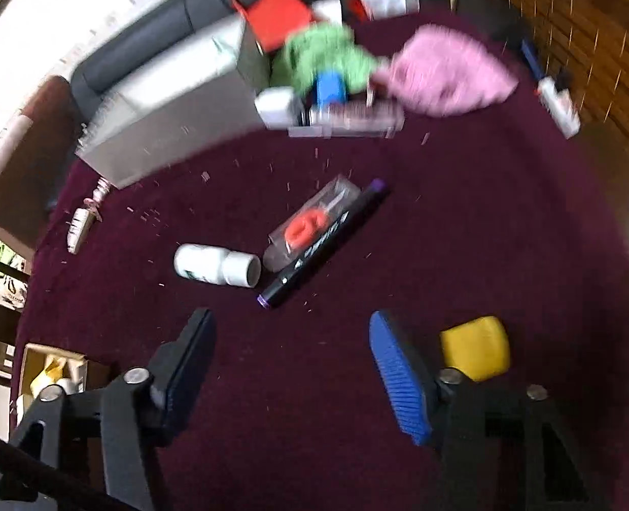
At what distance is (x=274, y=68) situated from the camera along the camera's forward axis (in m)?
0.393

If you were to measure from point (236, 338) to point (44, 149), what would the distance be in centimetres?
161.6

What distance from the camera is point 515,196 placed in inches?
8.91

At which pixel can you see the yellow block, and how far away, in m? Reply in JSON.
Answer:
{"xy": [476, 347], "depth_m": 0.168}

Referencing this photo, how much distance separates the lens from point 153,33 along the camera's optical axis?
959 millimetres

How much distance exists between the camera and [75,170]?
0.540m

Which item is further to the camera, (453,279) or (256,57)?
(256,57)

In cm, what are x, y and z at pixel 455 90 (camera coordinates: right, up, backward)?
(14.7, 16.4, -26.4)

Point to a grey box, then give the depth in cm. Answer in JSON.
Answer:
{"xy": [174, 116], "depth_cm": 32.4}

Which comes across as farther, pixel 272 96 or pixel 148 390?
pixel 272 96

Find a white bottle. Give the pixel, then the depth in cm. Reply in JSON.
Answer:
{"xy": [218, 265], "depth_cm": 26.2}

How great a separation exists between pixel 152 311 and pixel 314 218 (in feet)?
0.651

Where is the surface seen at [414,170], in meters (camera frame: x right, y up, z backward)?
(0.092, 0.076, -0.271)

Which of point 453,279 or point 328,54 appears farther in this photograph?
point 328,54

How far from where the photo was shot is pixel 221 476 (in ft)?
0.678

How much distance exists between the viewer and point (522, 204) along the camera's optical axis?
0.222m

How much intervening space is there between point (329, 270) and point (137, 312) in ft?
0.733

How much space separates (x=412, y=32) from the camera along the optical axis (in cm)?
35.5

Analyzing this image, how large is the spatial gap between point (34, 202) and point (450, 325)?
1.644 m

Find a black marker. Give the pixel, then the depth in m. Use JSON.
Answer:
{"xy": [324, 245], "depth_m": 0.257}

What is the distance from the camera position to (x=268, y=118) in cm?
33.9
